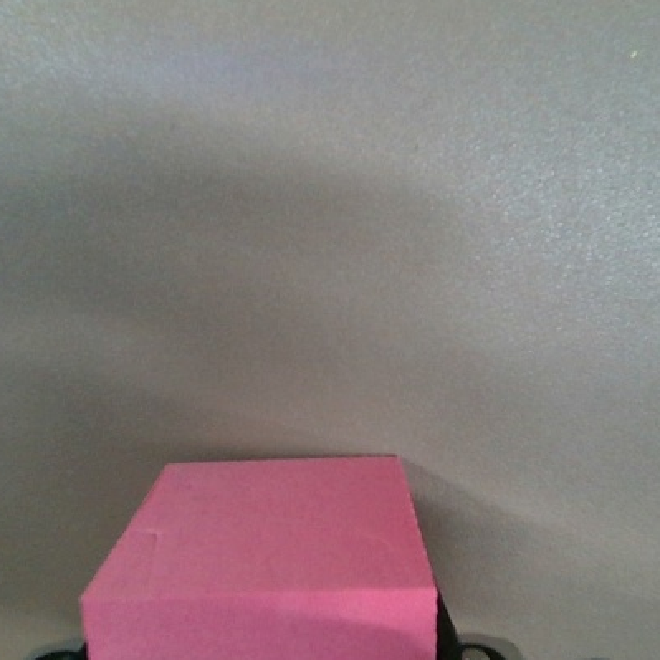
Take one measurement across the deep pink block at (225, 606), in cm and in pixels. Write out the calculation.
Actual size ≈ 6.0 cm
Edges: (81, 606), (435, 606)
Apparent size = 435 - 81 = 354 px
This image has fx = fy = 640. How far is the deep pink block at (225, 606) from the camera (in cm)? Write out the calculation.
Depth = focal length × actual size / apparent size = 640 × 6.0 / 354 = 10.8 cm
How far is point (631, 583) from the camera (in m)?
0.165
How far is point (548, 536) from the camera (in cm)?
16.4
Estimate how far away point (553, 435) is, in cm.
15.7
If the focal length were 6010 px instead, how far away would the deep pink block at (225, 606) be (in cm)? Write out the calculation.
Depth = focal length × actual size / apparent size = 6010 × 6.0 / 354 = 101.9 cm
